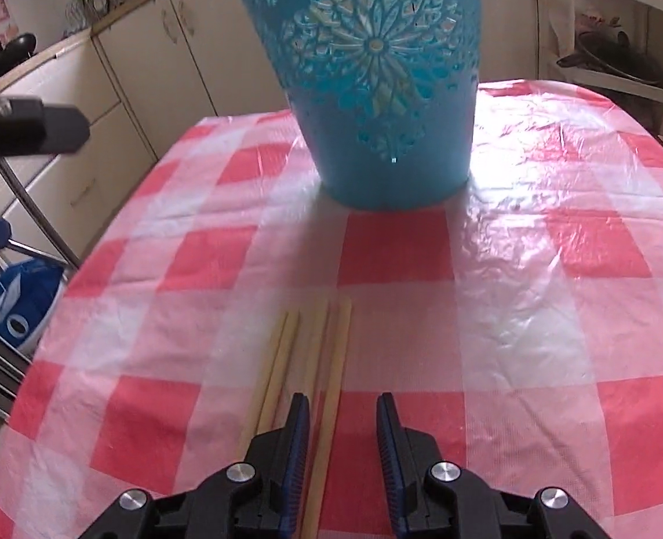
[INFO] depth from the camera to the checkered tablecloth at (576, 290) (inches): 5.4
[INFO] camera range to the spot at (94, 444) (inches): 5.2
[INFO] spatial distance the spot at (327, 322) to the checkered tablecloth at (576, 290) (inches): 4.6
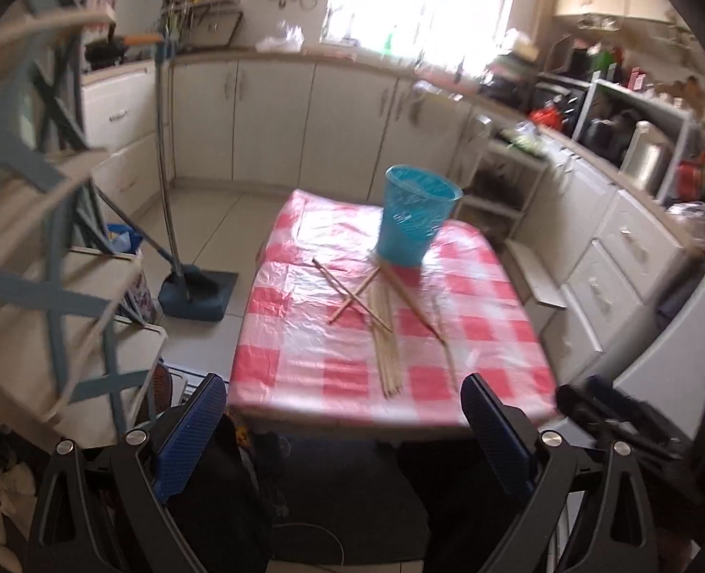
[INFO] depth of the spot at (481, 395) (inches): 3.7
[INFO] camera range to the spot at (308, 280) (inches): 18.2
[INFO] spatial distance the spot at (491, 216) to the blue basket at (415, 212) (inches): 41.0
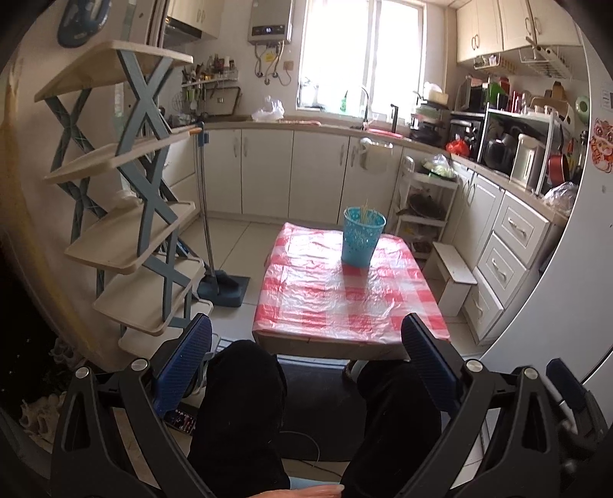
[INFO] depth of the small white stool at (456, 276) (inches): 39.6
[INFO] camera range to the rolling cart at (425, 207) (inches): 56.0
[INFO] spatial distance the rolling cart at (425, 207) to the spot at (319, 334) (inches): 51.0
